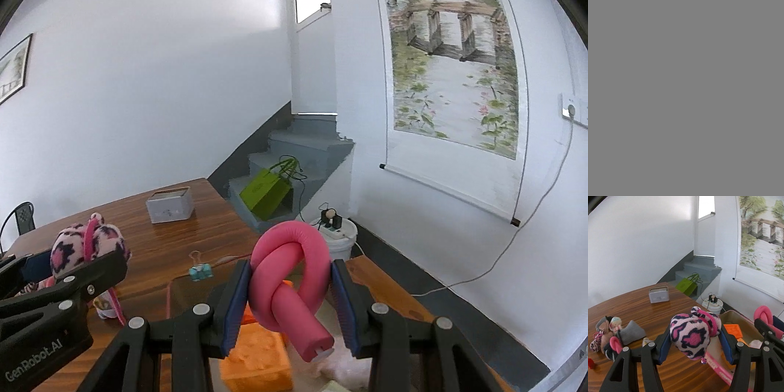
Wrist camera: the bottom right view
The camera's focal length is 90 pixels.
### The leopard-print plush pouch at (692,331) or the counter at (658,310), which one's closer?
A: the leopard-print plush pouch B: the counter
A

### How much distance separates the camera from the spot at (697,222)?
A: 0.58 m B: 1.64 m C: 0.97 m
B

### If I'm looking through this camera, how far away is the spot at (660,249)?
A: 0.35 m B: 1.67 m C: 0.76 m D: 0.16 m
B

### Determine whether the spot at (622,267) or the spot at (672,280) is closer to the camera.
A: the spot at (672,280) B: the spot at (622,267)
B

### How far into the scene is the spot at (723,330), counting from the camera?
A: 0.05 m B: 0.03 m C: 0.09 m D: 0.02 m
C

